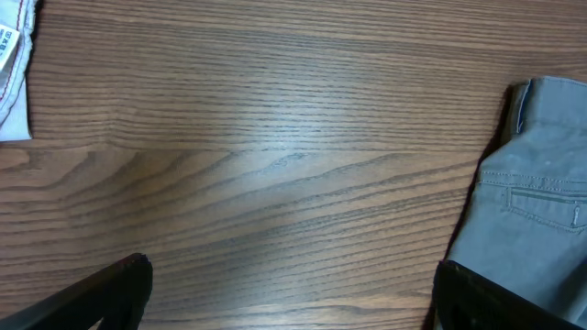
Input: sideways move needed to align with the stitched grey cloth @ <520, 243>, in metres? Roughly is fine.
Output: 0.21 to the right
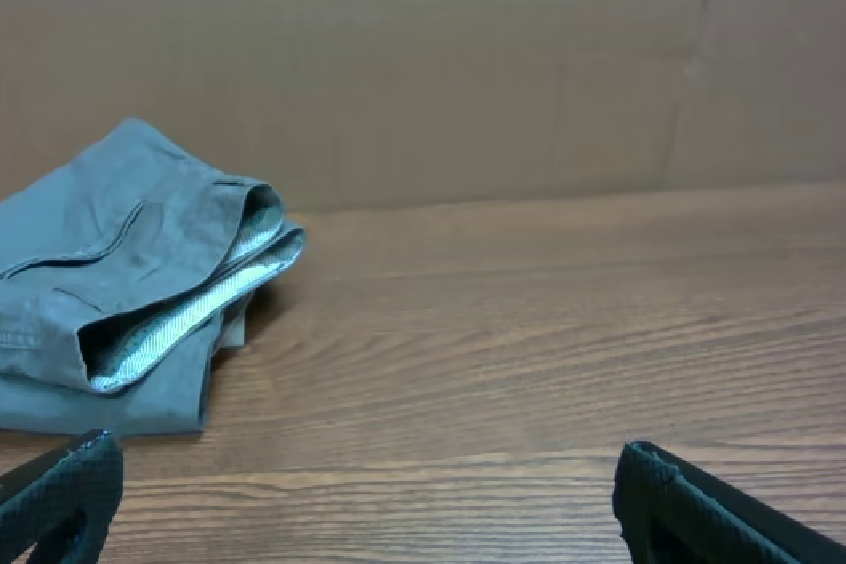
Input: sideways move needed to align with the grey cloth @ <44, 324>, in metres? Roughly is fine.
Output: 0.18 to the left
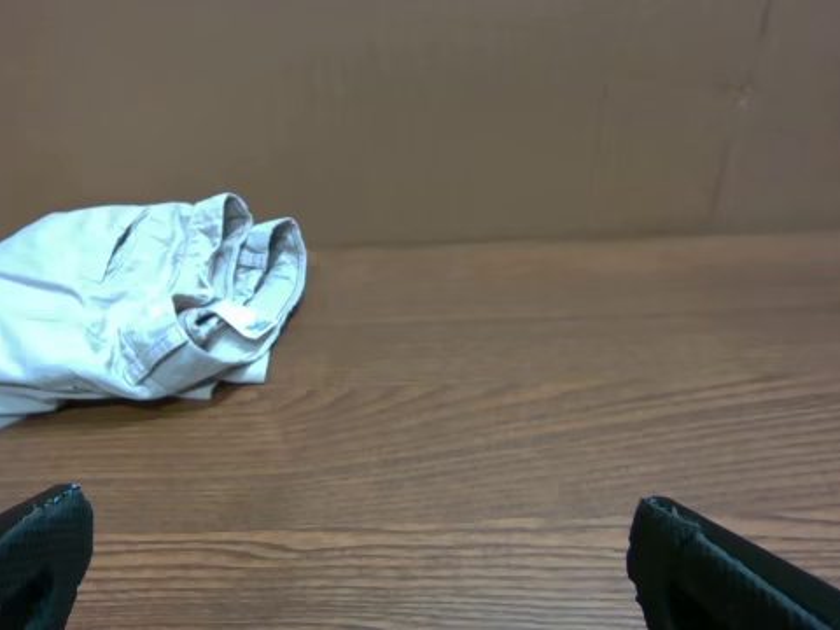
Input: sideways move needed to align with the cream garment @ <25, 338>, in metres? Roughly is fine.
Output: 0.22 to the left
